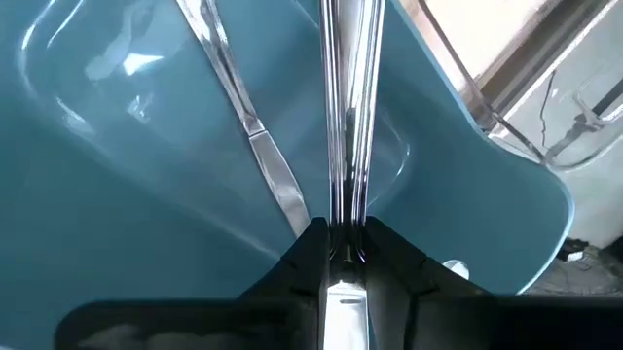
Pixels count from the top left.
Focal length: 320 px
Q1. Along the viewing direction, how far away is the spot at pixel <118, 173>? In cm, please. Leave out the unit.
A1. 19.7

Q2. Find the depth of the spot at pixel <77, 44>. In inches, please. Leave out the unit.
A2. 6.5

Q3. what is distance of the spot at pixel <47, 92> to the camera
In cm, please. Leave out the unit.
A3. 16.9

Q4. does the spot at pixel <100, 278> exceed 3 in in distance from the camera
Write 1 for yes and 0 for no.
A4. 1

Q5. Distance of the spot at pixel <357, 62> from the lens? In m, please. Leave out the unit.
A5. 0.086

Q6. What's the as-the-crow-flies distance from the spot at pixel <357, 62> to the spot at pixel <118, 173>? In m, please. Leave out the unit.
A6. 0.178

